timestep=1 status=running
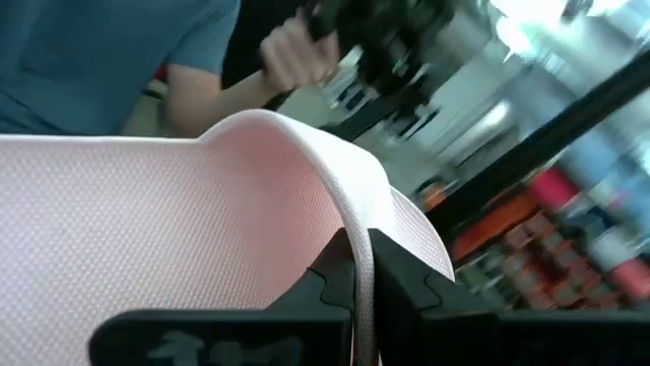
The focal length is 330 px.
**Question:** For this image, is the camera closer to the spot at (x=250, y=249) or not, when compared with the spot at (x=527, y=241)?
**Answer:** Yes

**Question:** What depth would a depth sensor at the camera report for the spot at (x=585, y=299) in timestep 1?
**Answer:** 158.2 cm.

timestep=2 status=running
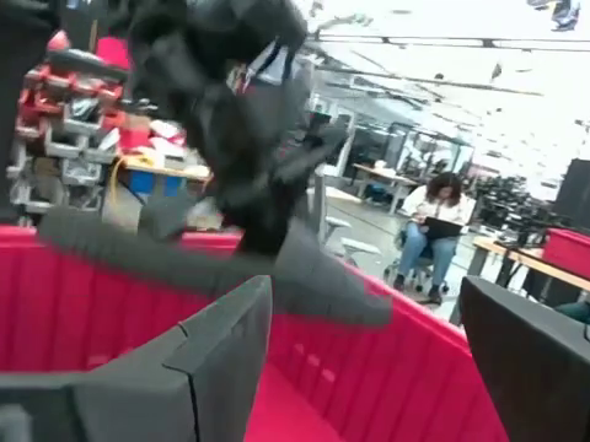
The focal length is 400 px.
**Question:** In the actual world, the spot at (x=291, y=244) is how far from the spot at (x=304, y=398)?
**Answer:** ~33.2 cm

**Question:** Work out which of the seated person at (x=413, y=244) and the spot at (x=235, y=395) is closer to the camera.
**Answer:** The spot at (x=235, y=395) is nearer.

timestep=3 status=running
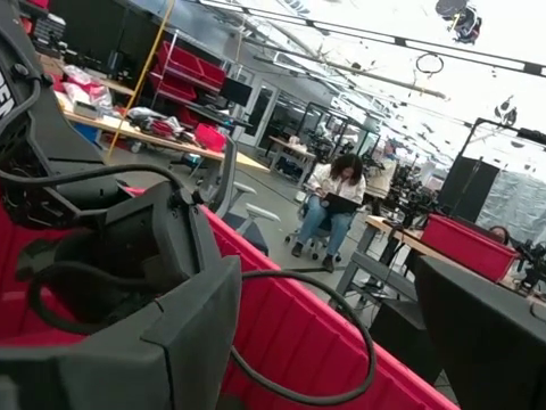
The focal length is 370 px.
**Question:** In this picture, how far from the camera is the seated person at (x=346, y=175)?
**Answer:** I'd estimate 342.8 cm.

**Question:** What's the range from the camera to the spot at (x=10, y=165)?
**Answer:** Approximately 27.8 cm.

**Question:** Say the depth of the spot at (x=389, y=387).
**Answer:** 31.4 cm from the camera.

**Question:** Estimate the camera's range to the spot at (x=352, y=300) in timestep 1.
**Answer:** The depth is 6.2 cm.

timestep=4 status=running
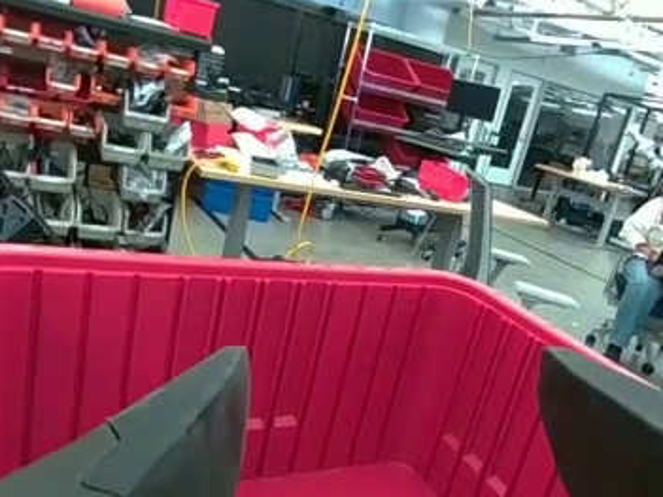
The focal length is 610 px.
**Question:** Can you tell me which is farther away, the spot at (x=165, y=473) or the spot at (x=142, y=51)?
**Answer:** The farther one is the spot at (x=142, y=51).

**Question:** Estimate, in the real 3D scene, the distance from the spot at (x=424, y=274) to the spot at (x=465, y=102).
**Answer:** Roughly 431.8 cm in a straight line.

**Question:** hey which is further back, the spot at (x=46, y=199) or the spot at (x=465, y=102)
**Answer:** The spot at (x=465, y=102), by depth.

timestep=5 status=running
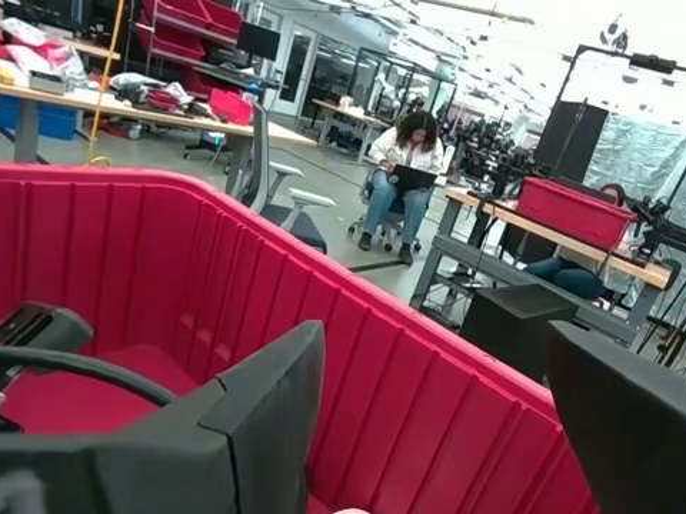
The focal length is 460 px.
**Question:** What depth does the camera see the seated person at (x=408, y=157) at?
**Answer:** About 332.2 cm.

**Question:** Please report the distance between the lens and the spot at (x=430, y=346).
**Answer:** Estimated at 31.8 cm.

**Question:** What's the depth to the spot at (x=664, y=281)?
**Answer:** Approximately 192.1 cm.

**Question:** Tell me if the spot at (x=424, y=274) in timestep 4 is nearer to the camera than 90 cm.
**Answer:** Yes

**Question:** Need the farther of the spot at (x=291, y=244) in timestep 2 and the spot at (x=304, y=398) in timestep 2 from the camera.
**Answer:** The spot at (x=304, y=398) in timestep 2 lies farther out.

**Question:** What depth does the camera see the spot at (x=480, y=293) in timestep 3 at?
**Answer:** Depth: 7.6 cm.

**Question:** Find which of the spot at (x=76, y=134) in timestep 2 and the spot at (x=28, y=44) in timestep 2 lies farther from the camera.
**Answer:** I think the spot at (x=76, y=134) in timestep 2.

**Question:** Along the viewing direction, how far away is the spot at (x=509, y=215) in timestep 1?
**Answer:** Estimated at 200.5 cm.

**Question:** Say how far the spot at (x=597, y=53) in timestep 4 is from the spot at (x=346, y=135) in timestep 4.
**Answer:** Approximately 248.5 cm.

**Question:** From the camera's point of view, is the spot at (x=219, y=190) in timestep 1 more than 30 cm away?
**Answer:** No

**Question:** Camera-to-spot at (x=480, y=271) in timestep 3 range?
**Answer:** That's 224.0 cm.

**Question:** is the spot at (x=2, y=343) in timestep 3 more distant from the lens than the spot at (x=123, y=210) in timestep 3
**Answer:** Yes

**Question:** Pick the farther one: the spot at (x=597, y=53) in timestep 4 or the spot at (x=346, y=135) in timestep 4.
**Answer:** The farther one is the spot at (x=597, y=53) in timestep 4.

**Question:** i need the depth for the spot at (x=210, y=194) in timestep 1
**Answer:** Roughly 13.5 cm.

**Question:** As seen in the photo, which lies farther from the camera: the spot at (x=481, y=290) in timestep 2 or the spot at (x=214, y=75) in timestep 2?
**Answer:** the spot at (x=214, y=75) in timestep 2

